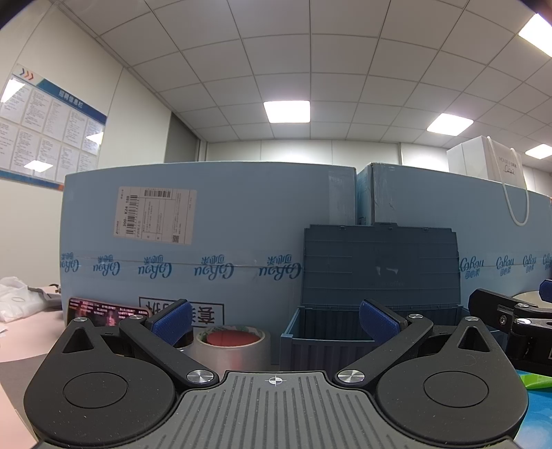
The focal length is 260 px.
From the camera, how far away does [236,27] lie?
1576mm

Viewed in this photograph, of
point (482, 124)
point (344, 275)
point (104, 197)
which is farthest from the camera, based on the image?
point (482, 124)

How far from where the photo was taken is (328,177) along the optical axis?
1.090 feet

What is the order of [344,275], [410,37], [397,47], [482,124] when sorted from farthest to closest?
[482,124]
[397,47]
[410,37]
[344,275]

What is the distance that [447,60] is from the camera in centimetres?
159.2

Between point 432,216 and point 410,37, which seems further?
point 410,37

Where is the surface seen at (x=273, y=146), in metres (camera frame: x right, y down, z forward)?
(-0.058, -1.518, 4.085)

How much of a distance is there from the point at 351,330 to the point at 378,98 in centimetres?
313.1

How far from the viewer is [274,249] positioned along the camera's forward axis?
0.330 meters

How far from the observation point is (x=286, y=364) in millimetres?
187

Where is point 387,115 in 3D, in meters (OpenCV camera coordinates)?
(1.512, -1.667, 2.991)

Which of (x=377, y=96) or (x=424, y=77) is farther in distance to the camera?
(x=377, y=96)

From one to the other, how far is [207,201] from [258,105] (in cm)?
314.5

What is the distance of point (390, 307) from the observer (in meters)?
0.270

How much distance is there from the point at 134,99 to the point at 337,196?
2.862 m

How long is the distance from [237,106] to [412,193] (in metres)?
3.242

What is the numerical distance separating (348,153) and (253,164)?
157.50 inches

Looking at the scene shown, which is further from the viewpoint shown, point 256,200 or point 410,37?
point 410,37

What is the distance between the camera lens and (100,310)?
306mm

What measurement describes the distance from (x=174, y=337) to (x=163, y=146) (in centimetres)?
338.6

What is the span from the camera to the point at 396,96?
2.484 meters

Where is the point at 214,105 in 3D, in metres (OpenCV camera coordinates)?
(-0.815, -1.718, 2.961)

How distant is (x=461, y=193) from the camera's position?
0.304 m
